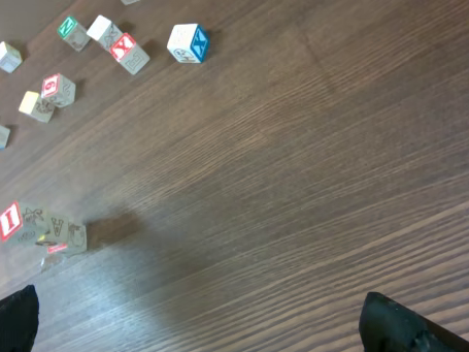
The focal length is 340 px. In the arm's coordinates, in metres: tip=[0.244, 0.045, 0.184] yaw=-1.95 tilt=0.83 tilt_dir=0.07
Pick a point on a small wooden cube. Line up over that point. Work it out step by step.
Small wooden cube: at (35, 107)
Where the gripper would land: (306, 296)
Error right in the image ≈ -0.332 m
Error up in the image ≈ 0.240 m
Image right, in the arm's axes = (cos(yaw), sin(yaw)) = (cos(-1.95), sin(-1.95)) = (-0.370, -0.929)
Image up, in the arm's axes = (-sin(yaw), cos(yaw)) = (0.929, -0.370)
Move = error right × image right + error up × image up = -0.332 × (-0.370, -0.929) + 0.240 × (0.929, -0.370) = (0.346, 0.220) m
Goal = tip + move = (0.244, 0.045) + (0.346, 0.220) = (0.590, 0.265) m
Distance to move = √(0.346² + 0.220²) = 0.410 m
Lined up before moving (within 0.02 m)? 0.410 ≥ 0.02, so no
